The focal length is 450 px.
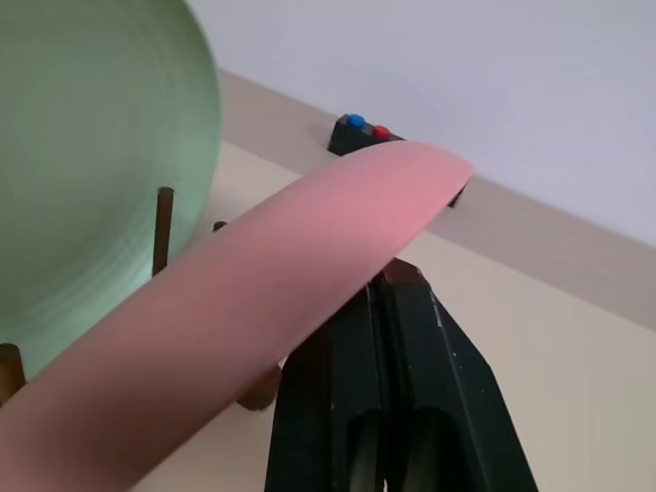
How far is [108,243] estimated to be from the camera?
0.234m

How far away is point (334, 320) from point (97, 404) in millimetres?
37

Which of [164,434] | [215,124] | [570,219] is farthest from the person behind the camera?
[570,219]

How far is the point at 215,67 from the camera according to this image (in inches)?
8.84

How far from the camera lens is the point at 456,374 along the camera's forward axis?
6.2cm

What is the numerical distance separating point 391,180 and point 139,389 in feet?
0.181

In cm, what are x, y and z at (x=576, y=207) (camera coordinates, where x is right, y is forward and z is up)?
(34.5, 61.0, 5.4)

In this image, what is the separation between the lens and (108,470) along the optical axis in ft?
0.206

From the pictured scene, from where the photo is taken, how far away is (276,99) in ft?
2.060

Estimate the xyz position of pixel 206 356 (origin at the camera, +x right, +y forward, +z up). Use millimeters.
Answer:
(-18, 65, -16)

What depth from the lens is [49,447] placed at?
6.5 centimetres

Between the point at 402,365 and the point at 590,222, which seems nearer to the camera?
the point at 402,365

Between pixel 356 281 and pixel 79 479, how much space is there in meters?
0.050

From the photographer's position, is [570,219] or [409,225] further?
[570,219]

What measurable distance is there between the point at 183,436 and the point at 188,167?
0.210 meters

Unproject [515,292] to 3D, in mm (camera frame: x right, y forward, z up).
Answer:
(164, 388, -41)

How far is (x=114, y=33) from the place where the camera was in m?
0.185

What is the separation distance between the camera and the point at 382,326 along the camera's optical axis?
74mm

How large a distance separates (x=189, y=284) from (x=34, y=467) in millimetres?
35

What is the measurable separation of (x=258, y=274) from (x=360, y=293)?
17 mm

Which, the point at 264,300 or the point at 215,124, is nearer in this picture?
the point at 264,300

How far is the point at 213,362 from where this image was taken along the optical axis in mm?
65

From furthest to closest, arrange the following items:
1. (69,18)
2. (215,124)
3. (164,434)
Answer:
1. (215,124)
2. (69,18)
3. (164,434)
